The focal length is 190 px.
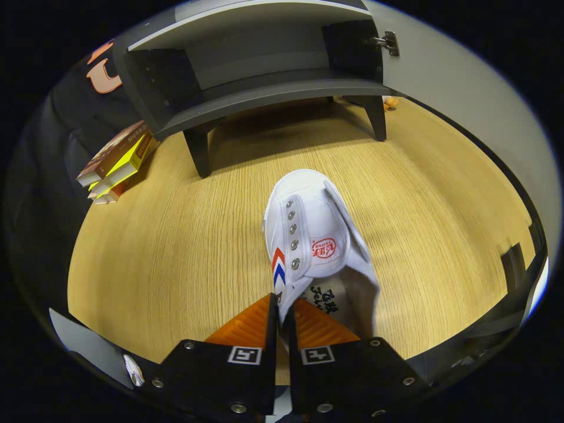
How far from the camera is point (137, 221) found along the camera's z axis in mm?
289

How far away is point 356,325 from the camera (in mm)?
128

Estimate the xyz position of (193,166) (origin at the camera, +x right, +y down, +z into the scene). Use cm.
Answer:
(-17.8, -10.6, 35.1)

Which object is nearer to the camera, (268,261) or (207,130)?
(268,261)

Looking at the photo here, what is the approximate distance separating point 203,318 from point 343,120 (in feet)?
1.546

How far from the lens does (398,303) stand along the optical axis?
144mm

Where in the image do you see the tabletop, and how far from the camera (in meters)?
(166, 247), 0.239 meters

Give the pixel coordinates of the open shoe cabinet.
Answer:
[266,76]

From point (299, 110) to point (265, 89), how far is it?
221mm

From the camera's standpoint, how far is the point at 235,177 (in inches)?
11.79

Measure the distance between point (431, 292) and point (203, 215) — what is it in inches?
12.23

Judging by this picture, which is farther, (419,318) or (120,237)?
(120,237)

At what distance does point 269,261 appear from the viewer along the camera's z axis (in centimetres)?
20.0

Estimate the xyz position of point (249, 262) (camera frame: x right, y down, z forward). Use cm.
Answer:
(-3.5, 6.5, 20.4)

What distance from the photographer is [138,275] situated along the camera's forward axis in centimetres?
21.7

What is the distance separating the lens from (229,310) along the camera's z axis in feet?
0.564

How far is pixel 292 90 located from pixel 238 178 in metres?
0.173

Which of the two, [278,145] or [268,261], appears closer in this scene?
[268,261]

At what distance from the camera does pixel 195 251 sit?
0.227 meters

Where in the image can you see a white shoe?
(313, 235)
